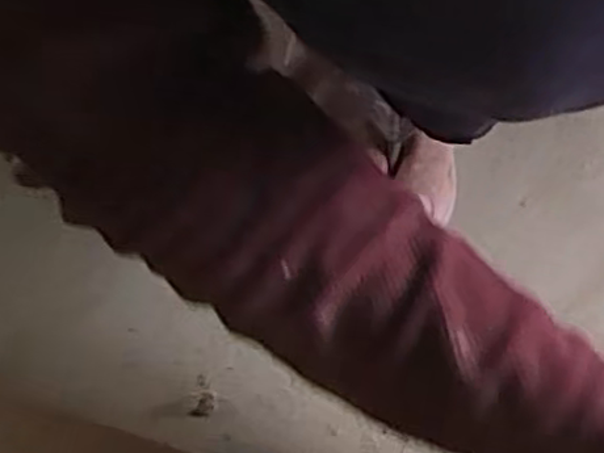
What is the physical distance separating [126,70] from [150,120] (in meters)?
0.016

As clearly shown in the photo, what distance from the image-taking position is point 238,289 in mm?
276

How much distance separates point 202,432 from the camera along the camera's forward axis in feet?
1.298

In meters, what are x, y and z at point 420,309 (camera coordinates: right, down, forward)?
(0.037, 0.026, 0.258)

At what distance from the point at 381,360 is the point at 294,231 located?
0.157 ft

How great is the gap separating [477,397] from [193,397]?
193 millimetres

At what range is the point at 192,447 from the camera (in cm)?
39.1

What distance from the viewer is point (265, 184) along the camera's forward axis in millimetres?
275

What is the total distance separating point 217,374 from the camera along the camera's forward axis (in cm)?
41.5

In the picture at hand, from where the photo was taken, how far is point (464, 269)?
0.265m

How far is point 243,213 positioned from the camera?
0.895ft

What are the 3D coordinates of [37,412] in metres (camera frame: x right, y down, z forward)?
(-0.115, 0.085, 0.403)

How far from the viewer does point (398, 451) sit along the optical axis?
15.02 inches

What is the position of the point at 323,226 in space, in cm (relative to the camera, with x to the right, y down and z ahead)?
(0.8, 0.1, 27.1)

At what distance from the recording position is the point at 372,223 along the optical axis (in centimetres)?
27.4
